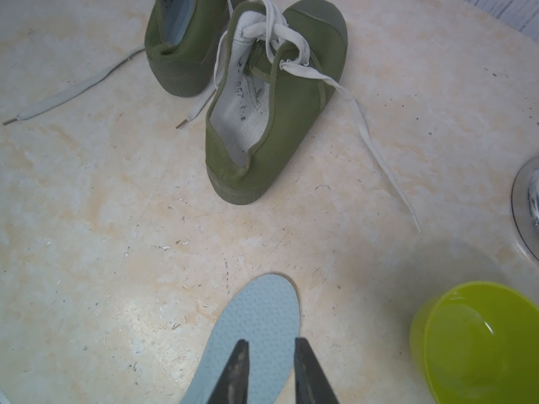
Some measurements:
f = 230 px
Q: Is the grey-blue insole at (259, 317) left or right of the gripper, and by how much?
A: 0.6 in left
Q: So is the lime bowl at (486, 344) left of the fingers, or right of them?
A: right
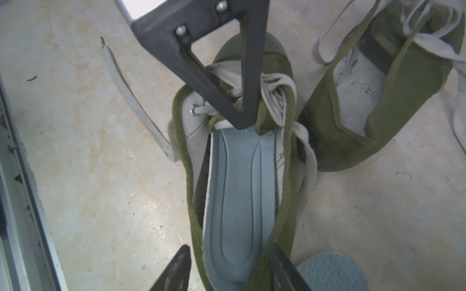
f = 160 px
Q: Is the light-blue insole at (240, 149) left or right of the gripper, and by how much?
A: 0.3 in right
